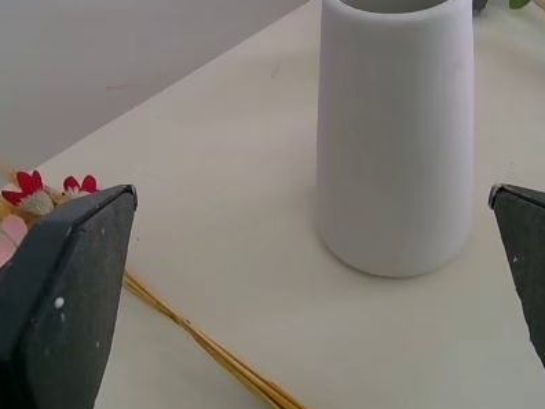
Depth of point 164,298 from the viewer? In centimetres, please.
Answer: Roughly 28.2 centimeters from the viewpoint.
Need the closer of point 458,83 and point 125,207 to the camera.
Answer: Point 125,207 is nearer.
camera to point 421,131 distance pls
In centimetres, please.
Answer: About 21.4 centimeters from the camera.
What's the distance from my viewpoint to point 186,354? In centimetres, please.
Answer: Maybe 25.8 centimeters.
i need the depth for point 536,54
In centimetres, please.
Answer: Roughly 38.5 centimeters from the viewpoint.
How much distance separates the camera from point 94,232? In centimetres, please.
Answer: That's 8.0 centimeters.
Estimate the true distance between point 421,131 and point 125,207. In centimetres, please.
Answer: 14.8 centimeters or so.
